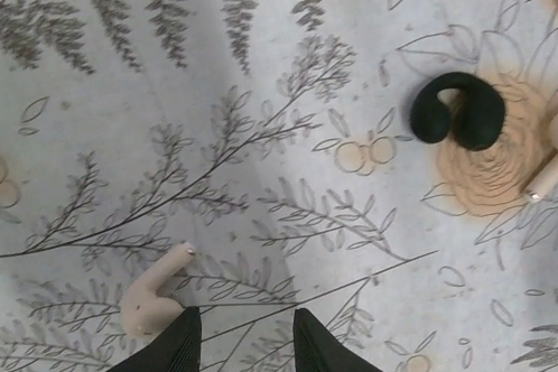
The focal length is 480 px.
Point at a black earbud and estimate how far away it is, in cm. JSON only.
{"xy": [479, 117], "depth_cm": 13.8}
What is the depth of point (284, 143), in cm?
14.4
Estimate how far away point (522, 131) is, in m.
0.153
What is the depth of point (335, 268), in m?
0.155
